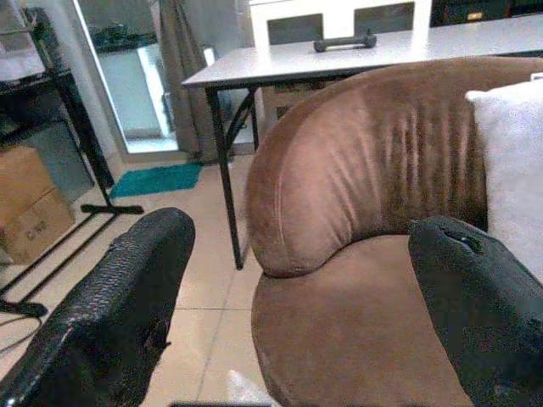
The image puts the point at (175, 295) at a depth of 9 centimeters.
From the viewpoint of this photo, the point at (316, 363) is 53 centimeters away.
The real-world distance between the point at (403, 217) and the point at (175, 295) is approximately 76 centimeters.
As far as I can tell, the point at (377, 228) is 80 centimeters from the camera.
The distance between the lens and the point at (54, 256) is 152 centimeters.
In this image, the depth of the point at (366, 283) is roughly 66 centimeters.
